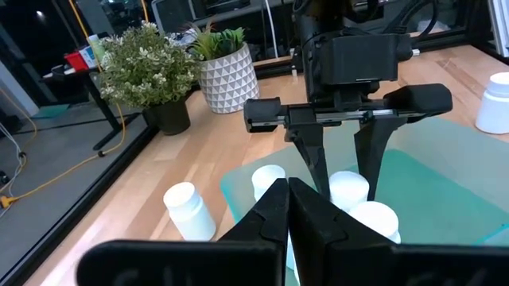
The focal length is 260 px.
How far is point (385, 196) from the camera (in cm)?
29.5
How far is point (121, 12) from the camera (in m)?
3.126
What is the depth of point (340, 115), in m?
0.242
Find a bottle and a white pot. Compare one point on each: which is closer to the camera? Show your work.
Bottle: at (188, 210), depth ≈ 27.3 cm
White pot: at (228, 83), depth ≈ 54.1 cm
Compare the depths: 27.3 < 54.1
Closer to the camera: bottle
